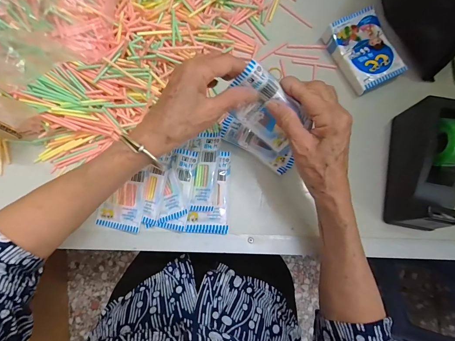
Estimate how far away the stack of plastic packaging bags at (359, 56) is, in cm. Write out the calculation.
Opposite edges: (342, 17), (381, 86)
Actual span: about 11.2 cm
Span in the image = sqrt((381 - 342)^2 + (86 - 17)^2) = 79 px
Focal length: about 280 px
Distance = focal length * actual span / span in the image = 280 * 11.2 / 79 = 39.7 cm
